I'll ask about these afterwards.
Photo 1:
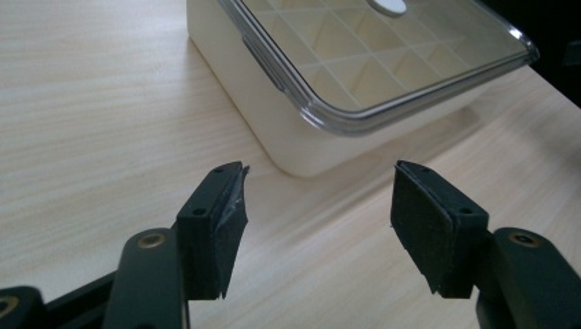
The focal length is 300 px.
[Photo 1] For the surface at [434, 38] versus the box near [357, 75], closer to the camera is the box near [357, 75].
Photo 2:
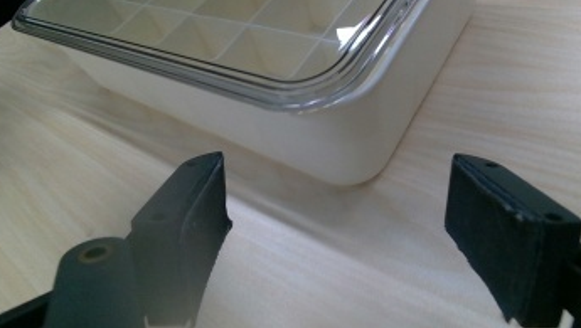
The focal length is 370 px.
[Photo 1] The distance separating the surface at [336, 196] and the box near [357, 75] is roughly 106mm.
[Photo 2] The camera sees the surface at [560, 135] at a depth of 185mm.
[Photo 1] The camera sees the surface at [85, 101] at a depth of 195mm.
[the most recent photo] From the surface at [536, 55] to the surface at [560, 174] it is 88mm.
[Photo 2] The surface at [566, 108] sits 193mm from the camera.
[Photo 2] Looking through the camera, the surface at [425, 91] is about 217mm away.
